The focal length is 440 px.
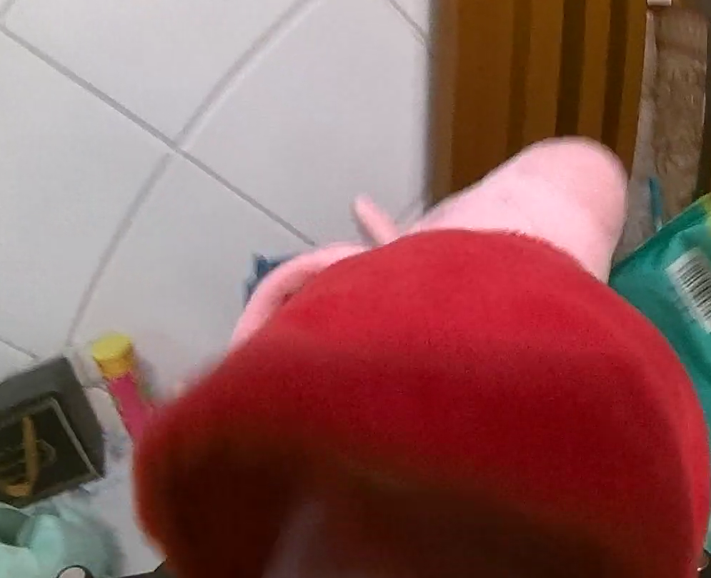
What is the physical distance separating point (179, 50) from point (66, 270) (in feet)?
1.224

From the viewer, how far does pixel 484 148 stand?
2.364 ft

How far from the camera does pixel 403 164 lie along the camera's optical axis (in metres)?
0.797

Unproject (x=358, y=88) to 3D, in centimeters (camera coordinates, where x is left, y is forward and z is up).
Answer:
(0.8, 70.5, 34.5)

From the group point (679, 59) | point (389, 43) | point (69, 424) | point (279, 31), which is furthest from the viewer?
point (679, 59)

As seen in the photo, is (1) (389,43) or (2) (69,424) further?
(1) (389,43)

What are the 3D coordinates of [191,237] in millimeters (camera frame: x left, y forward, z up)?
(270, 687, 89)

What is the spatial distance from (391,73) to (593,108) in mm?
399

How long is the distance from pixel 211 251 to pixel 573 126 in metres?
0.689

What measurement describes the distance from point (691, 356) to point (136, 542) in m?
0.669

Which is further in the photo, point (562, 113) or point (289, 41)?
point (562, 113)

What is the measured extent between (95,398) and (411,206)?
0.697 metres

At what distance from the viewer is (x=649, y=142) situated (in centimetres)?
87.1

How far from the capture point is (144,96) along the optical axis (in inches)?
22.41

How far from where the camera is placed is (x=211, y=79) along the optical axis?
1.978ft

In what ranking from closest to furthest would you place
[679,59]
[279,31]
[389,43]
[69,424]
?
1. [69,424]
2. [279,31]
3. [389,43]
4. [679,59]

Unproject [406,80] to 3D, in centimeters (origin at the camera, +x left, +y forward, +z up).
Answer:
(-7.5, 72.9, 37.7)

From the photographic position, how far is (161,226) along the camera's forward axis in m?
0.659

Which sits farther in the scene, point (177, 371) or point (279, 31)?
point (177, 371)

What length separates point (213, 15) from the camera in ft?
1.830

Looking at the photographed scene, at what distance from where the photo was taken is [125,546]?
491 millimetres

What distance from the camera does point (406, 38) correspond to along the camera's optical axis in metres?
0.695

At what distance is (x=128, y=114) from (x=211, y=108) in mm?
131
